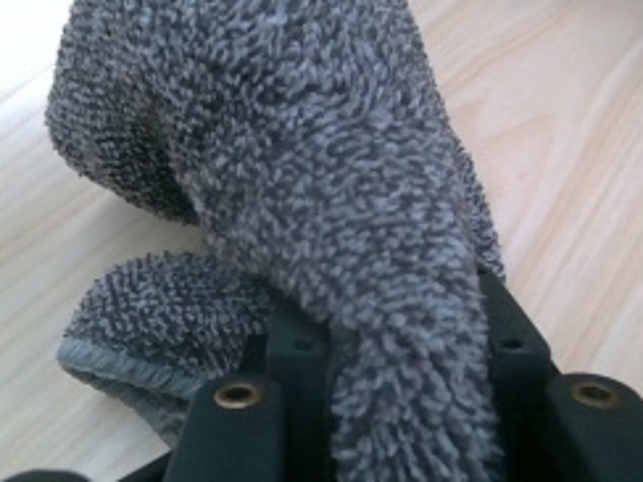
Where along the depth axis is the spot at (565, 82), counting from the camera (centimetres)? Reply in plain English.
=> Estimated at 19.8 centimetres.
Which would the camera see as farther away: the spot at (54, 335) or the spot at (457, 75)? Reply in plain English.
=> The spot at (457, 75) lies farther out.
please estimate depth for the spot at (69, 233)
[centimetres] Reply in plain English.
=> About 15.4 centimetres.
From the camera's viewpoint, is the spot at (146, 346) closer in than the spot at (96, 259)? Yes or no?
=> yes
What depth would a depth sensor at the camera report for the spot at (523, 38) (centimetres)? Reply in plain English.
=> Estimated at 20.8 centimetres.
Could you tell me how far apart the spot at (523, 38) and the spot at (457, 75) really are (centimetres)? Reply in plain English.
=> Around 3.4 centimetres.
